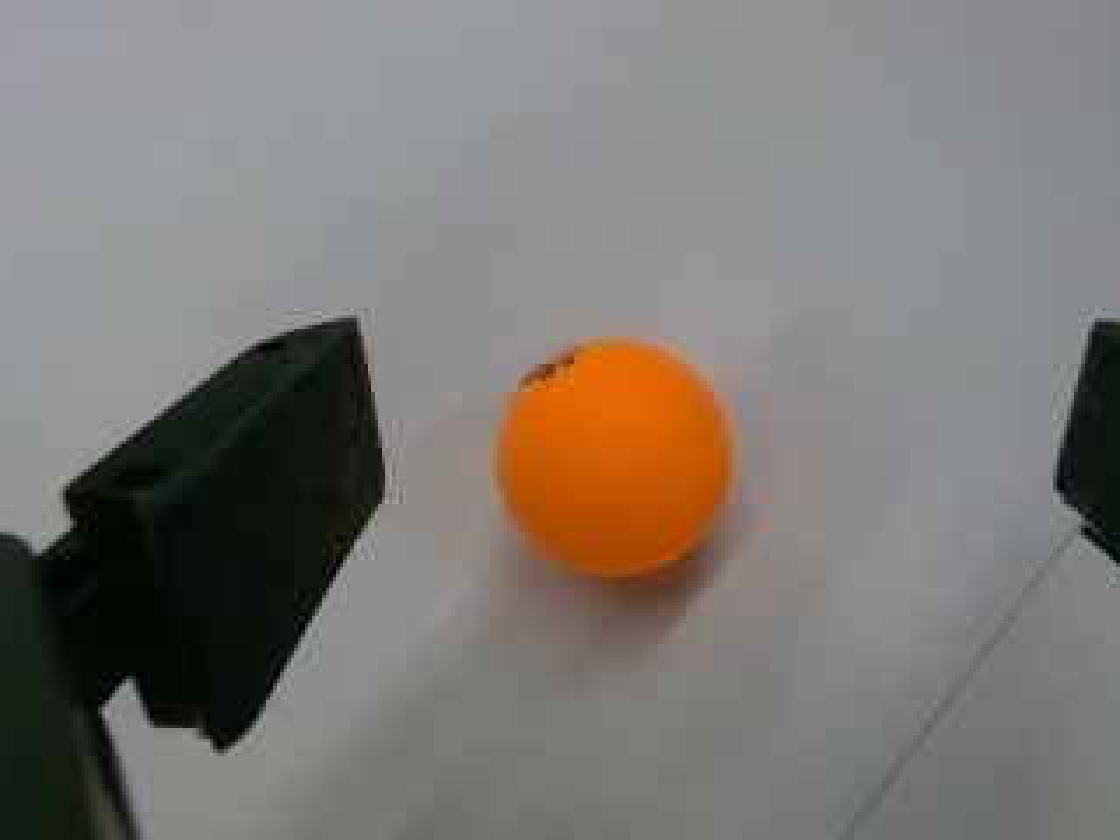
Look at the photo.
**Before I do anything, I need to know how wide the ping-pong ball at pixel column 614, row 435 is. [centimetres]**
The ping-pong ball at pixel column 614, row 435: about 3.7 centimetres.

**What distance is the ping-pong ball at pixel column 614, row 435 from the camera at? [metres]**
The camera is 0.114 metres from the ping-pong ball at pixel column 614, row 435.

